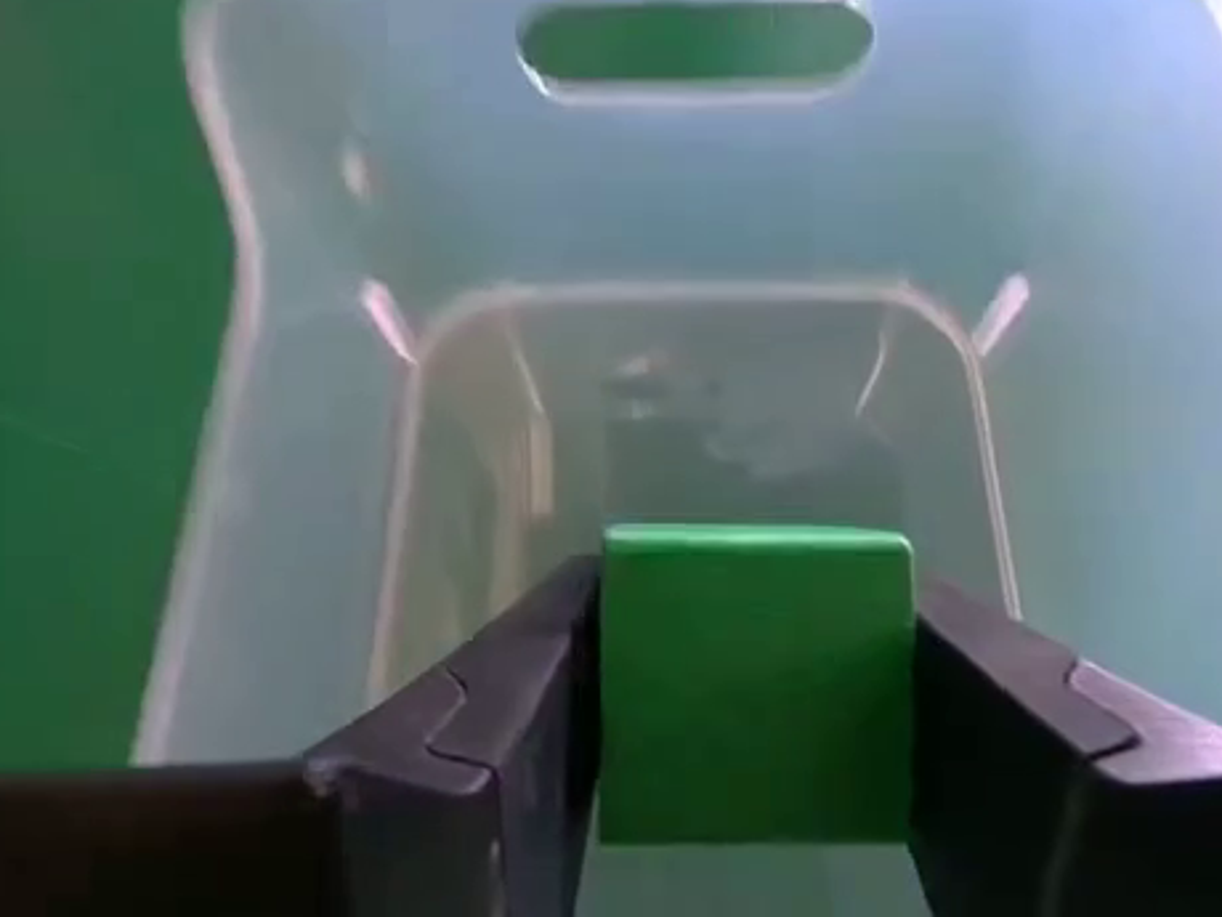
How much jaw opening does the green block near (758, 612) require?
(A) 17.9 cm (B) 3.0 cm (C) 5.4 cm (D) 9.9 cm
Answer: (B) 3.0 cm
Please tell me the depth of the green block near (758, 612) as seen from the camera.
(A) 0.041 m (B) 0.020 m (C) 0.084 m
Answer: (C) 0.084 m
